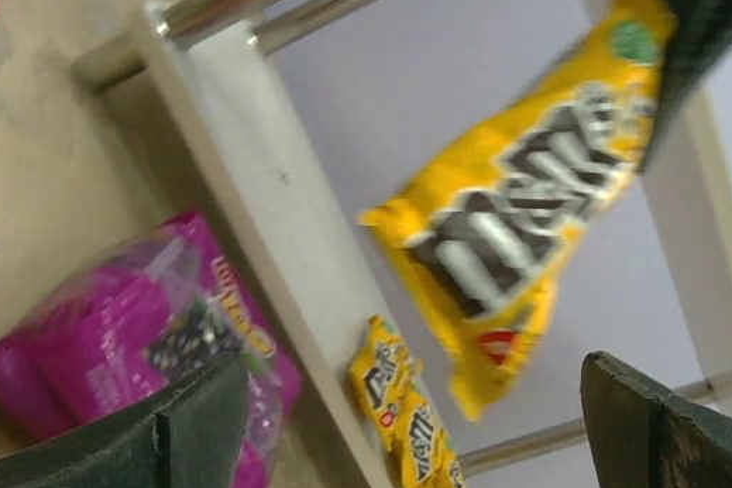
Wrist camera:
[request] With pixel x increasing to the right, is the image centre's x minus the purple bag @ 137,322's x-coordinate negative or positive?
[reply] positive
[request] If the purple bag @ 137,322 gets towed away from the middle of the image, which side goes first, right or left?
[reply] left
